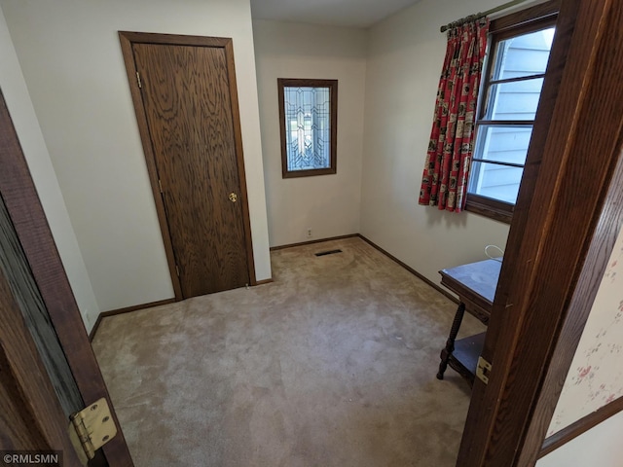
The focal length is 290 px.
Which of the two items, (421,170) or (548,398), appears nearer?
(548,398)

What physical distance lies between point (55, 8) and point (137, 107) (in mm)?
691

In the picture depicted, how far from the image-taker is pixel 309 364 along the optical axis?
6.61 ft

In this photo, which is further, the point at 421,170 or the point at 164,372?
the point at 421,170

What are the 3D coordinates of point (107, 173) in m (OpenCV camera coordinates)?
(-1.59, -0.47, 2.29)

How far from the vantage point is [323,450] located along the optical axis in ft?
4.85

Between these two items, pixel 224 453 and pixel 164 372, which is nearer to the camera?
pixel 224 453

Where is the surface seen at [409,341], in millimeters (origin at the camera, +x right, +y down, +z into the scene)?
(732, 804, 2203)

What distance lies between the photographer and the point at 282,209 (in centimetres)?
372

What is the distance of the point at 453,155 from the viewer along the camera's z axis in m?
2.36

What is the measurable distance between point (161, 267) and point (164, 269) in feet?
0.14

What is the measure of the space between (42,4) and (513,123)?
3.18 metres

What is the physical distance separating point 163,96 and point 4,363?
7.67ft

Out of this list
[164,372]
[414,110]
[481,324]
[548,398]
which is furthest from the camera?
[414,110]

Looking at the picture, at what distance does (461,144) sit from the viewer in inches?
89.4

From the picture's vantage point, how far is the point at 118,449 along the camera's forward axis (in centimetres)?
59

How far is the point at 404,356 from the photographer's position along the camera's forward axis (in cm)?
206

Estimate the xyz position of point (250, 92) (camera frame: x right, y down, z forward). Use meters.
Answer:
(-0.50, -1.15, 2.42)

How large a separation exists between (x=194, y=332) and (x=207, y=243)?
0.77 meters

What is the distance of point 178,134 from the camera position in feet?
7.67

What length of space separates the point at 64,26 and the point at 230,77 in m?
1.06

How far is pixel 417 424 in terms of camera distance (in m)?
1.60

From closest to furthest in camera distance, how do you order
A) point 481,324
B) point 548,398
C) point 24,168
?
point 24,168 < point 548,398 < point 481,324
